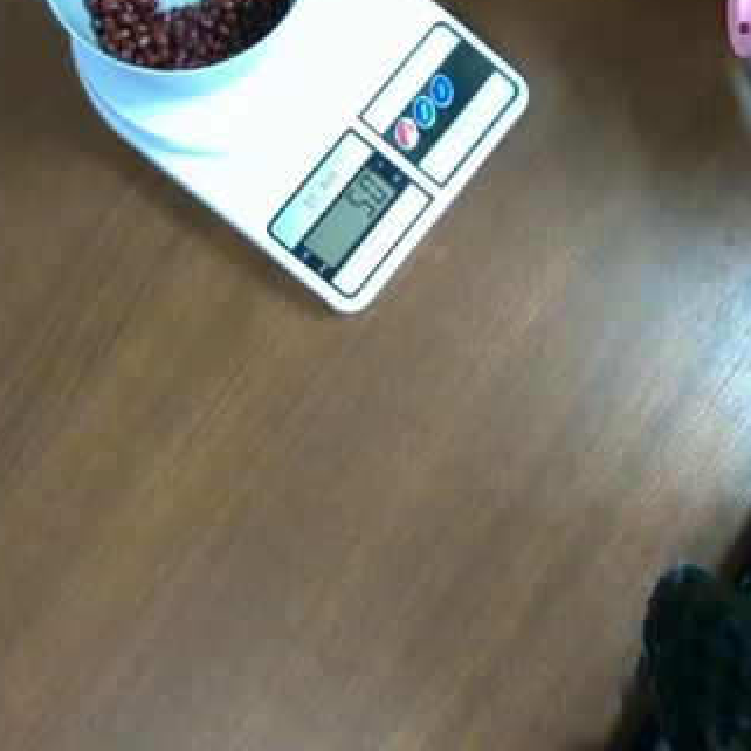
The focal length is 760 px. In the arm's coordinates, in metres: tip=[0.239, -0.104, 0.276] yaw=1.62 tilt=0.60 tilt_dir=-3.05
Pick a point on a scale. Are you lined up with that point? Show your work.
Scale: at (328, 134)
Where the gripper would land, going straight down: (320, 479)
Error right in the picture ≈ 0.003 m
Error up in the picture ≈ 0.169 m
Picture right, in the arm's axes = (cos(yaw), sin(yaw)) = (cos(1.62), sin(1.62)) = (-0.049, 0.999)
Picture up, in the arm's axes = (-sin(yaw), cos(yaw)) = (-0.999, -0.049)
Move = error right × picture right + error up × picture up = 0.003 × (-0.049, 0.999) + 0.169 × (-0.999, -0.049) = (-0.169, -0.005) m
New position = tip + move = (0.239, -0.104) + (-0.169, -0.005) = (0.070, -0.109) m
Distance to move = √((-0.169)² + (-0.005)²) = 0.169 m
Lined up (within 0.02 m)? 0.169 ≥ 0.02, so no
